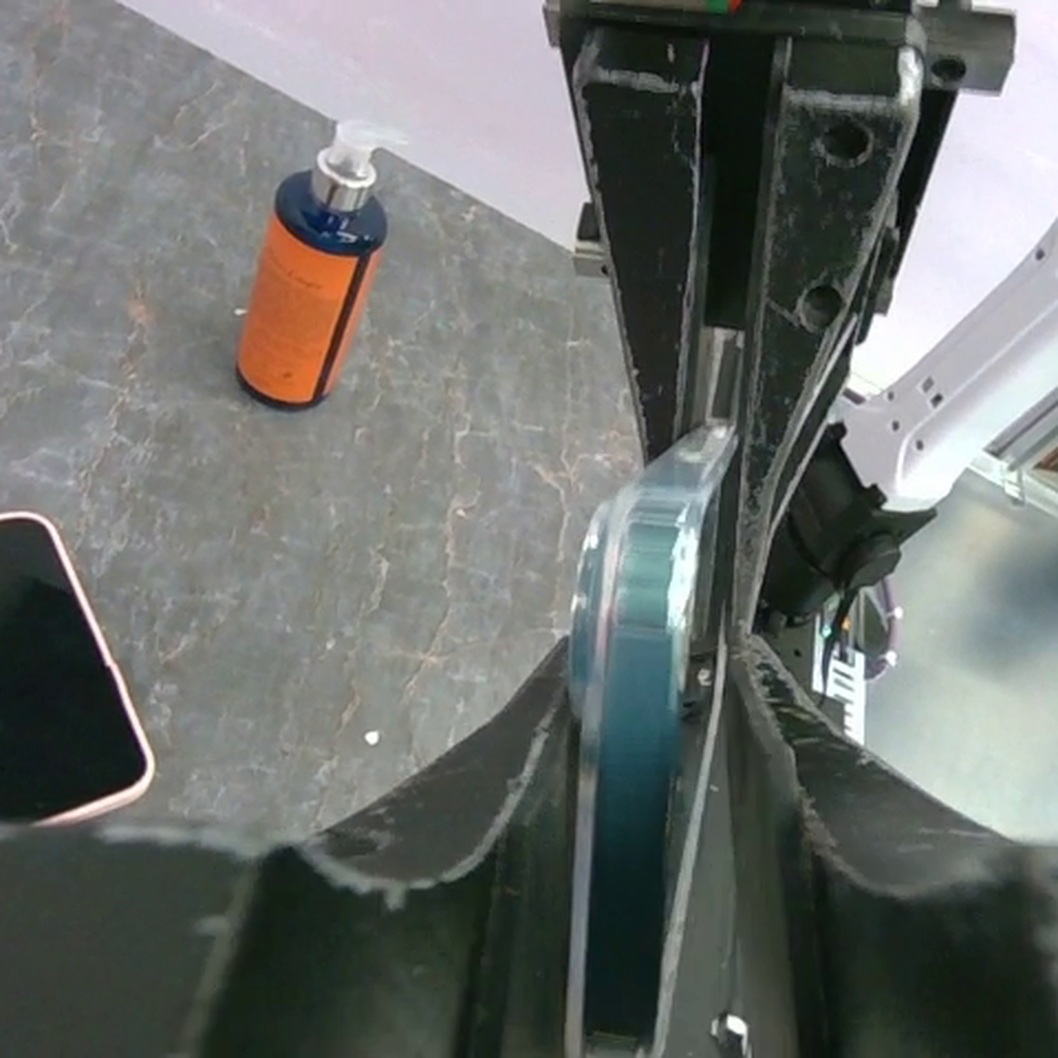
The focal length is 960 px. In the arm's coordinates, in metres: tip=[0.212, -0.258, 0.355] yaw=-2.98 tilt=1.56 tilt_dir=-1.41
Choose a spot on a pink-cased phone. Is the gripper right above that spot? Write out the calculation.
Pink-cased phone: pixel (128, 794)
Where the gripper would land: (307, 1052)
Offset right in the picture ≈ -0.097 m
Offset up in the picture ≈ 0.089 m
Picture right, in the arm's axes = (cos(yaw), sin(yaw)) = (cos(-2.98), sin(-2.98)) = (-0.987, -0.161)
Picture up, in the arm's axes = (-sin(yaw), cos(yaw)) = (0.161, -0.987)
Move = offset right × picture right + offset up × picture up = -0.097 × (-0.987, -0.161) + 0.089 × (0.161, -0.987) = (0.110, -0.072) m
Goal = tip + move = (0.212, -0.258) + (0.110, -0.072) = (0.322, -0.330) m
Length of the move = √(0.110² + (-0.072)²) = 0.131 m
Lined up (within 0.02 m)? 0.131 ≥ 0.02, so no
